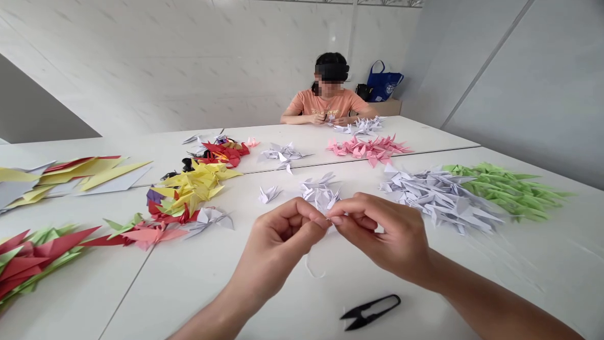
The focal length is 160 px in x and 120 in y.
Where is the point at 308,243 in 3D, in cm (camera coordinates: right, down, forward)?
(0.6, 8.0, 13.5)

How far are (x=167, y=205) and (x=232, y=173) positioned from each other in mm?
206

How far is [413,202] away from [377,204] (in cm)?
33.5

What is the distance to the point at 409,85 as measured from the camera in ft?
5.522

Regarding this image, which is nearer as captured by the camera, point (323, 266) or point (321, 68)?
point (323, 266)

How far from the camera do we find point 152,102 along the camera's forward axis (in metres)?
1.847

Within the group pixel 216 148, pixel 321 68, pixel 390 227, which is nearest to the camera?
pixel 390 227

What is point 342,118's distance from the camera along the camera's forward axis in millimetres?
960

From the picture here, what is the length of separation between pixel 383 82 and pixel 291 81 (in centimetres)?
97.7

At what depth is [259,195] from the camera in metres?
0.484

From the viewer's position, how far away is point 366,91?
5.858ft

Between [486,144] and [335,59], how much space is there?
5.107 ft

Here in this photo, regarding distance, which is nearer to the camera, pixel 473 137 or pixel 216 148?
pixel 216 148

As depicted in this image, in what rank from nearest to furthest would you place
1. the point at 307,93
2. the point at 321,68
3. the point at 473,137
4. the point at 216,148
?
the point at 216,148 < the point at 321,68 < the point at 307,93 < the point at 473,137

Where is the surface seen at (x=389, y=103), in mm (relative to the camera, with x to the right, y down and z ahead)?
(1062, -1072, 1863)

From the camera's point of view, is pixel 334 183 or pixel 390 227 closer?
pixel 390 227

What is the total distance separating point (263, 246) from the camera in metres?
0.145

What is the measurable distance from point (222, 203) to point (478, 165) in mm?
892

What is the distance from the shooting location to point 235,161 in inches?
25.74

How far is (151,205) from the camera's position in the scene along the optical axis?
0.451 meters

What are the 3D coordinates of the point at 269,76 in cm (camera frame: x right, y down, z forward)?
(-33.8, -131.8, 171.2)

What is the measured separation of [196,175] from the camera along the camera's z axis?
53.1 cm

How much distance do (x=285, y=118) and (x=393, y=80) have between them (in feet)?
4.509
